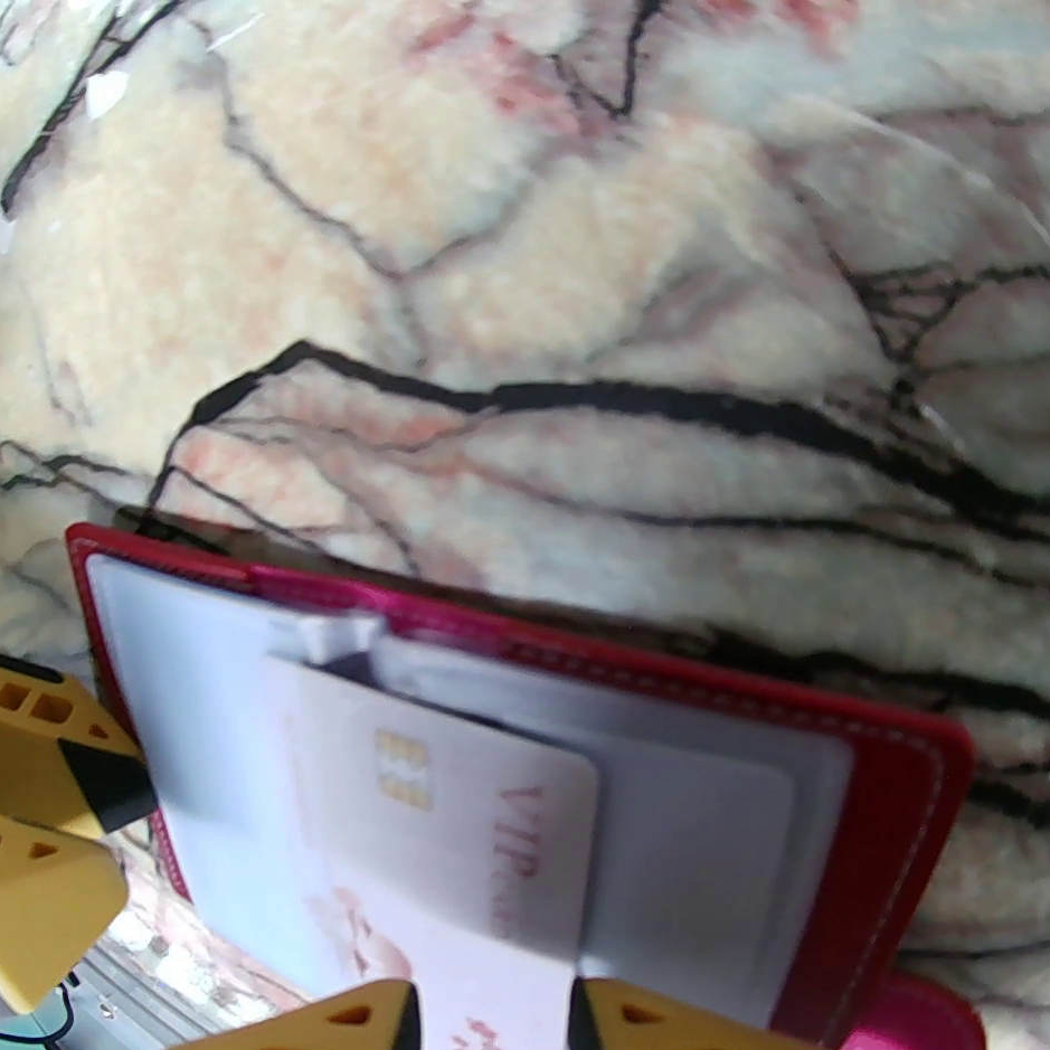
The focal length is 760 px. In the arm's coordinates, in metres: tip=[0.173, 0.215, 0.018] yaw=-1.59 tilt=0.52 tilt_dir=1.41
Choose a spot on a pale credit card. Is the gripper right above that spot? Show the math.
Pale credit card: pixel (444, 832)
Where the gripper would land: (547, 912)
Error right in the picture ≈ -0.017 m
Error up in the picture ≈ 0.009 m
Picture right, in the arm's axes = (cos(yaw), sin(yaw)) = (cos(-1.59), sin(-1.59)) = (-0.019, -1.000)
Picture up, in the arm's axes = (-sin(yaw), cos(yaw)) = (1.000, -0.019)
Move = error right × picture right + error up × picture up = -0.017 × (-0.019, -1.000) + 0.009 × (1.000, -0.019) = (0.009, 0.017) m
Goal = tip + move = (0.173, 0.215) + (0.009, 0.017) = (0.182, 0.232) m
Length of the move = √(0.009² + 0.017²) = 0.019 m
Lined up (within 0.02 m)? 0.019 < 0.02, so yes
